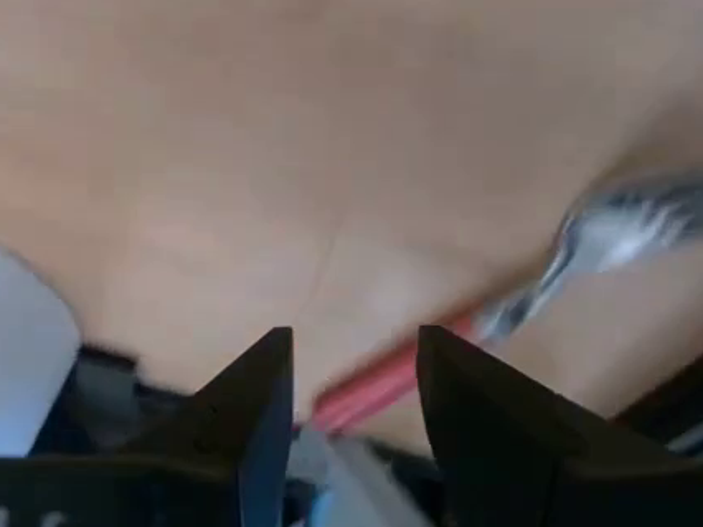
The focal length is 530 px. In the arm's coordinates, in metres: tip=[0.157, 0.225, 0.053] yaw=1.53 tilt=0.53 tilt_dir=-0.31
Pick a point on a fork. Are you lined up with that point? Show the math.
Fork: pixel (547, 286)
Spot straight below the gripper: (372, 168)
Offset right in the image ≈ 0.058 m
Offset up in the image ≈ -0.036 m
Image right, in the arm's axes = (cos(yaw), sin(yaw)) = (cos(1.53), sin(1.53)) = (0.041, 0.999)
Image up, in the arm's axes = (-sin(yaw), cos(yaw)) = (-0.999, 0.041)
Move = offset right × image right + offset up × image up = 0.058 × (0.041, 0.999) + (-0.036) × (-0.999, 0.041) = (0.038, 0.056) m
New position = tip + move = (0.157, 0.225) + (0.038, 0.056) = (0.195, 0.281) m
Length of the move = √(0.038² + 0.056²) = 0.068 m
Lined up (within 0.02 m)? 0.068 ≥ 0.02, so no
